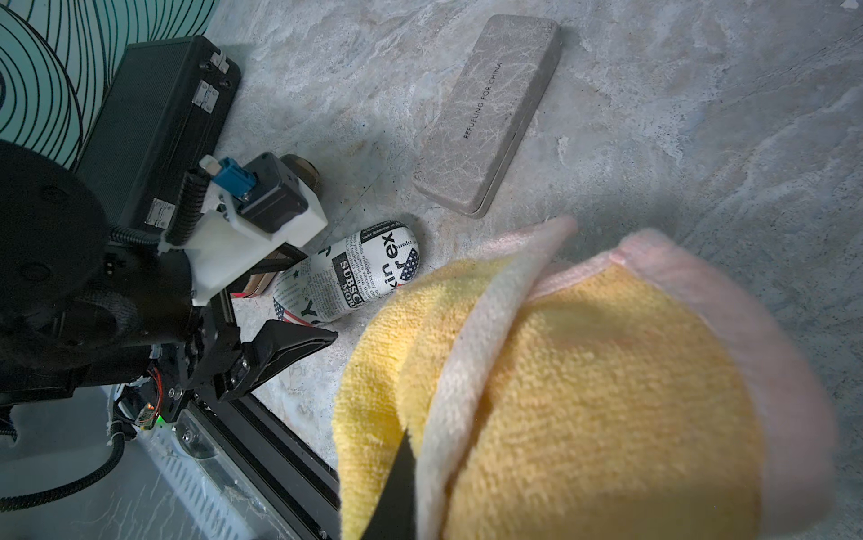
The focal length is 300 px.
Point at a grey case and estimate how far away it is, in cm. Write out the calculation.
Pixel: (472, 145)
Opposite edges: (452, 90), (526, 127)
Size in the image = √((526 − 452)² + (127 − 90)²) = 83 px
Physical size ≈ 7.3 cm
Distance = focal length × physical size / size in the image = 300 × 7.3 / 83 = 26.4 cm
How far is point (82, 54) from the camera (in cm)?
48.1
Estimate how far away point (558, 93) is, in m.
0.272
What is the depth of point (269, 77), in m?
0.446
